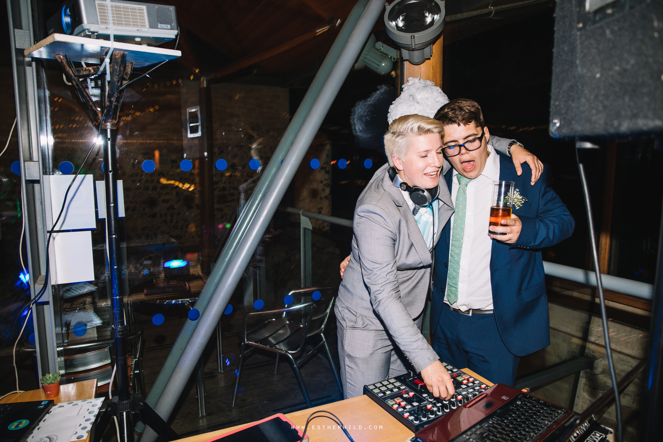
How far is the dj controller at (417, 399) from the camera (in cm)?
109.4
